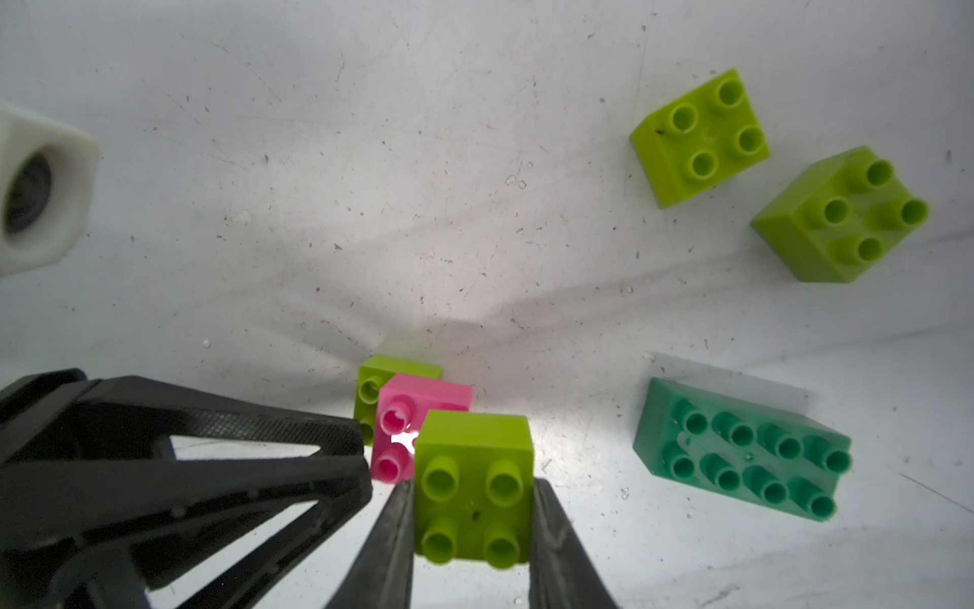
<question>What's the approach distance from the fingertips to the pink lego brick at (411, 396)?</question>
<answer>about 2.9 centimetres</answer>
<question>For the lime brick at (475, 451), give the up-or-down offset from the gripper's boresight in the wrist image.</question>
<answer>up by 1.7 centimetres</answer>
<question>Looking at this photo, what's the depth of the lime brick at (475, 451)?</question>
<answer>about 8.8 centimetres</answer>
<question>Would a move to the left bring the gripper in line with the pink lego brick at (411, 396)?</question>
<answer>yes</answer>
<question>sideways offset the lime brick at (475, 451) vs gripper</question>
<answer>left by 0.1 centimetres</answer>
